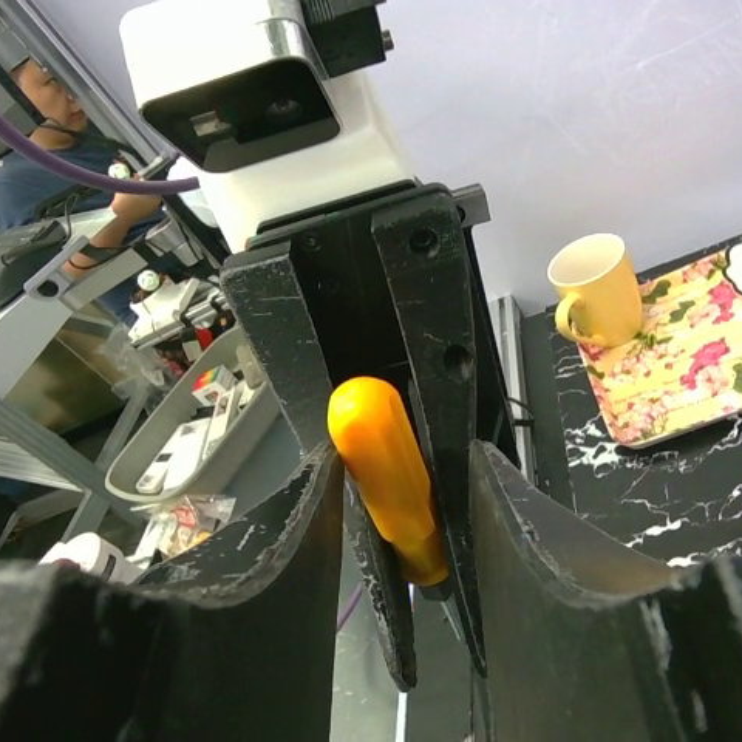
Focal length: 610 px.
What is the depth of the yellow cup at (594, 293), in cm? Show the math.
Physical span ≈ 11.7 cm
Edge pixels: (585, 238), (604, 346)
Span in the image = √((604 - 585)² + (346 - 238)²) = 110 px
Depth = focal length · physical span / span in the image = 610 · 11.7 / 110 = 64.9 cm
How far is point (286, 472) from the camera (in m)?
0.809
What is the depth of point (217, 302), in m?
1.337
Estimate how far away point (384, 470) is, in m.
0.138
